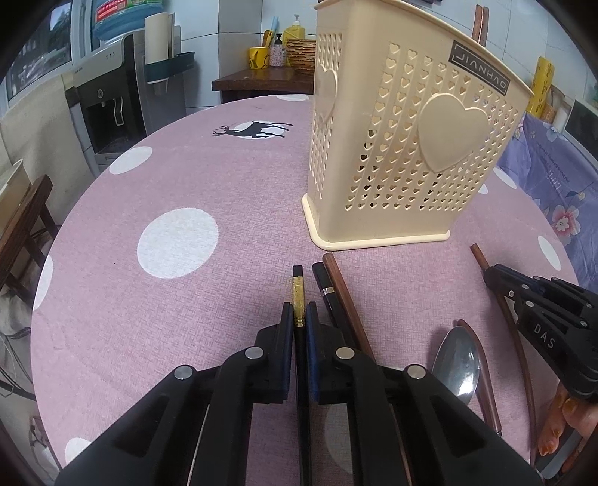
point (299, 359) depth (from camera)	10.7 centimetres.
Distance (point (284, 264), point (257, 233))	3.3 centimetres.
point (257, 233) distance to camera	16.7 centimetres.
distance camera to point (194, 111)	71.1 centimetres.
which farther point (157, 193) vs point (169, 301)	Point (157, 193).
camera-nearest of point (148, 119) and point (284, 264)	Point (284, 264).
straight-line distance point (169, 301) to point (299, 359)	8.8 centimetres.
